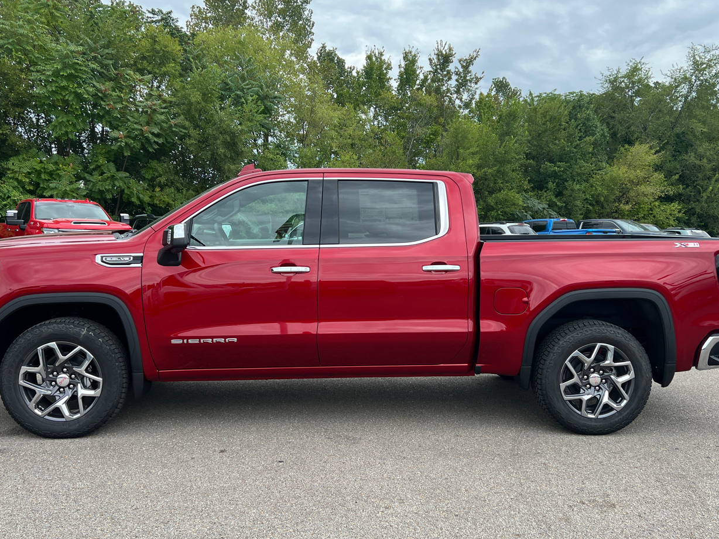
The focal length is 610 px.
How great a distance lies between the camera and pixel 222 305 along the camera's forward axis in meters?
4.16

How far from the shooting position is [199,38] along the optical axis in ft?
116

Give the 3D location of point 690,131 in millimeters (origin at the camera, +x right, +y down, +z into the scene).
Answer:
(25124, -10464, 46294)

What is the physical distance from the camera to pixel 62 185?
74.5 ft

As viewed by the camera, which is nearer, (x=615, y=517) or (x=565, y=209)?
(x=615, y=517)

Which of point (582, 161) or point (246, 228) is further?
point (582, 161)

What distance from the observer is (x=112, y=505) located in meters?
3.21

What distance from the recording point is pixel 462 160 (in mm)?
35805

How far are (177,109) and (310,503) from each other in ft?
81.9

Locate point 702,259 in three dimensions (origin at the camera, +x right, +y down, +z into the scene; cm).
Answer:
(245, -7, 435)

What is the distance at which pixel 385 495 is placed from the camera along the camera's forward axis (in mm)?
3345

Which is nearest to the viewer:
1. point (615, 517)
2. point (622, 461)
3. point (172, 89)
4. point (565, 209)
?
point (615, 517)

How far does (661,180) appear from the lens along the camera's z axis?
42.4 metres

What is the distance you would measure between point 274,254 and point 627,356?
8.42 feet

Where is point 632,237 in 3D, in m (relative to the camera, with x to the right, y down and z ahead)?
(2.03, -0.24, 4.54)

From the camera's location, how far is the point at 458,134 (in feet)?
118

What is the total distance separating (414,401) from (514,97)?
4116 cm

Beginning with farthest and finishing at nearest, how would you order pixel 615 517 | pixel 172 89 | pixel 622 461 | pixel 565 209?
pixel 565 209
pixel 172 89
pixel 622 461
pixel 615 517

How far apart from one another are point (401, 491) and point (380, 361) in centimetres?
111

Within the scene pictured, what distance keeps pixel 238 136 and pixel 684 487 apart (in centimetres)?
2429

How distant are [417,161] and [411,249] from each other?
3764cm

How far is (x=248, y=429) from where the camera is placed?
4438mm

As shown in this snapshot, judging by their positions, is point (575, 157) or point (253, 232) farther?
point (575, 157)
